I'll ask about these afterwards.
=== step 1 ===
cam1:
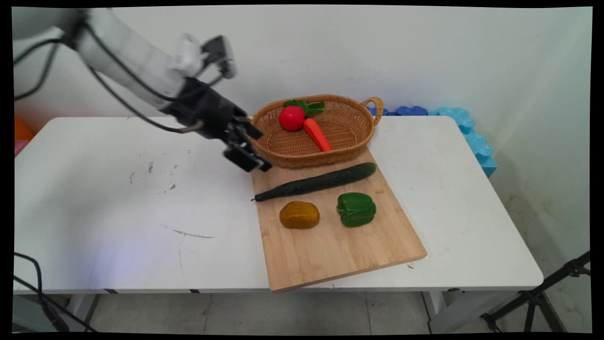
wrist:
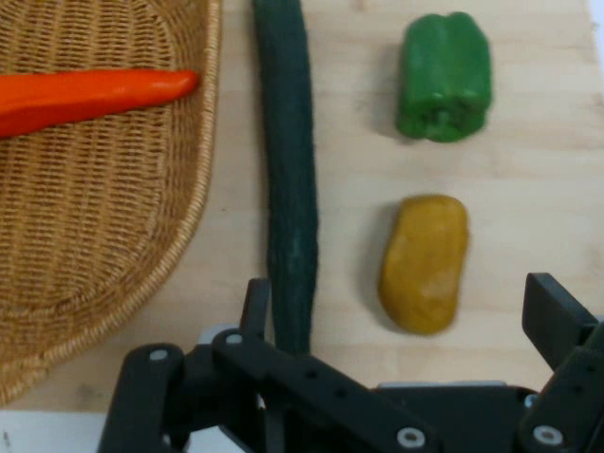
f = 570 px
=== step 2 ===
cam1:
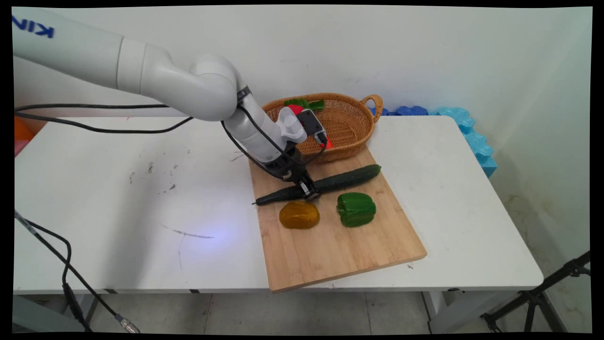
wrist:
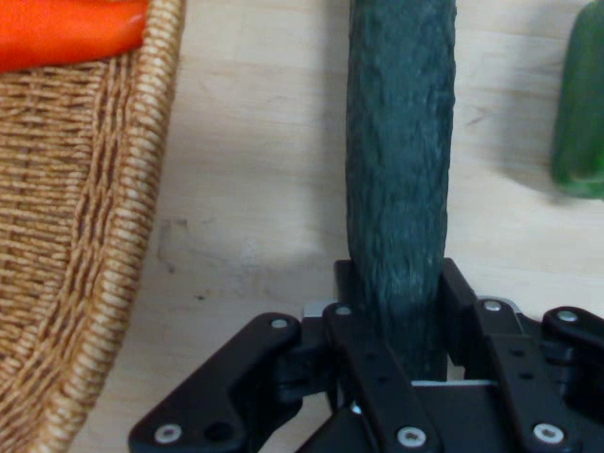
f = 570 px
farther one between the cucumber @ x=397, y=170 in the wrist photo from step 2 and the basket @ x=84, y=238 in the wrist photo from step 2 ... basket
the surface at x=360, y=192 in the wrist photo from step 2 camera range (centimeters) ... 17.9
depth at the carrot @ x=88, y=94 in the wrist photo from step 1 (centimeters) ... 40.5
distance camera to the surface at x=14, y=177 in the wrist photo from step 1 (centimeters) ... 41.6
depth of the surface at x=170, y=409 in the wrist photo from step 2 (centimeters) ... 11.1
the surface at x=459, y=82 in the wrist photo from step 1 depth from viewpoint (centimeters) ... 36.0
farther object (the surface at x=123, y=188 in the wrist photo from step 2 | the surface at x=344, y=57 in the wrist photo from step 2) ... surface at x=344, y=57 in the wrist photo from step 2
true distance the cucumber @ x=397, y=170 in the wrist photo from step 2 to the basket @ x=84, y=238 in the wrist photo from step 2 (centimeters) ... 11.6
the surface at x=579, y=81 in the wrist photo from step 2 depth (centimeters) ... 19.4
